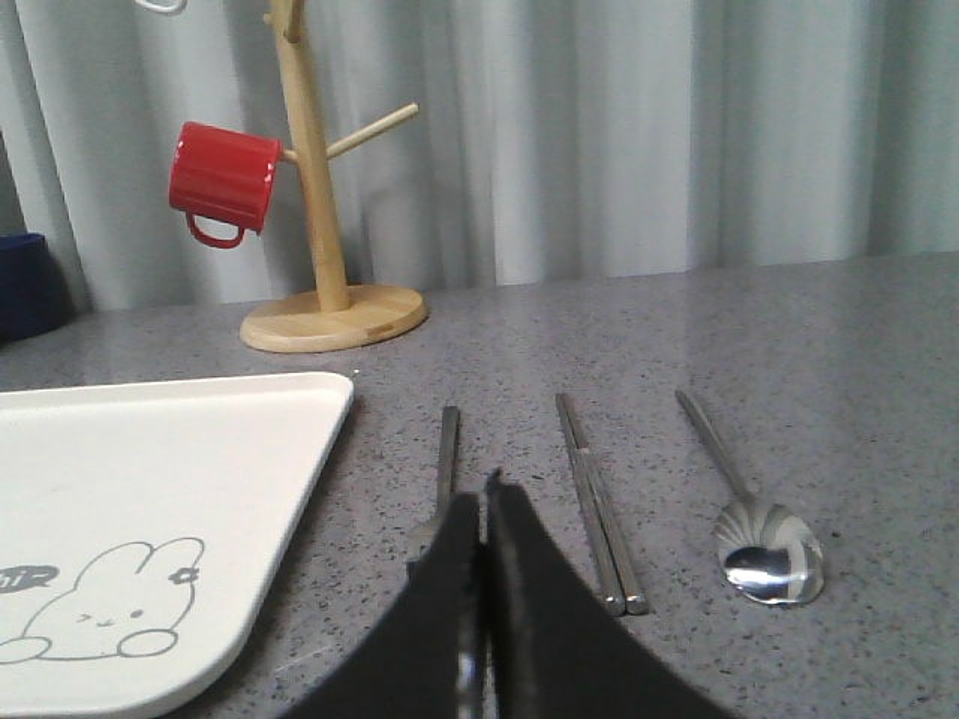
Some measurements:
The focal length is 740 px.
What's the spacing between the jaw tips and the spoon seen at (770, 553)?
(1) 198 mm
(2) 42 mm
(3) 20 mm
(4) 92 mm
(1) 198 mm

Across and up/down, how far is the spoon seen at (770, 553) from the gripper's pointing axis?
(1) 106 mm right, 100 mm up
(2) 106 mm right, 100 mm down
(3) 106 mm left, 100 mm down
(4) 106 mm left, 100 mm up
(2) 106 mm right, 100 mm down

